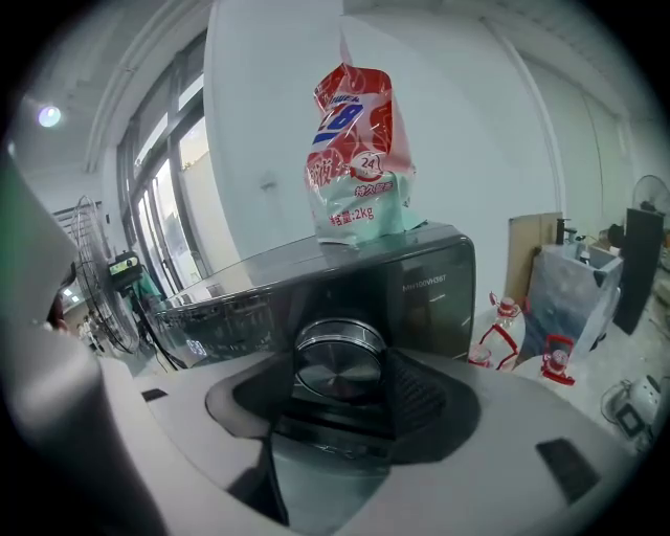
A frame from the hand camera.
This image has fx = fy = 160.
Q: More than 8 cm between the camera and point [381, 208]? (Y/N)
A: Y
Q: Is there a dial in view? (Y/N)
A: Y
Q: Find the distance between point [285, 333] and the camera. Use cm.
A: 10.1 cm
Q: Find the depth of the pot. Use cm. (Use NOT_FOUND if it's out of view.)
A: NOT_FOUND
